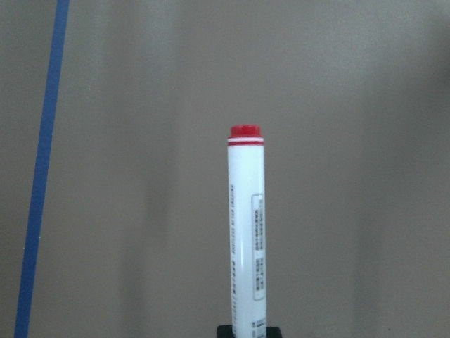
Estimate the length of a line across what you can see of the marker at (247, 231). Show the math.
Real size: about 1.3 cm
Edge pixels: (230, 231), (264, 231)
Size in the image = 264 - 230 = 34 px
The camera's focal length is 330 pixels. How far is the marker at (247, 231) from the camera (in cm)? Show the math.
Depth = focal length * real size / size in the image = 330 * 1.3 / 34 = 12.6 cm
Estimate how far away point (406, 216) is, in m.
0.27
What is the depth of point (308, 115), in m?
0.27
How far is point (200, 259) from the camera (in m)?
0.26
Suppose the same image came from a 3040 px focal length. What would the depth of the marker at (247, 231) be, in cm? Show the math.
Depth = focal length * real size / size in the image = 3040 * 1.3 / 34 = 116.2 cm
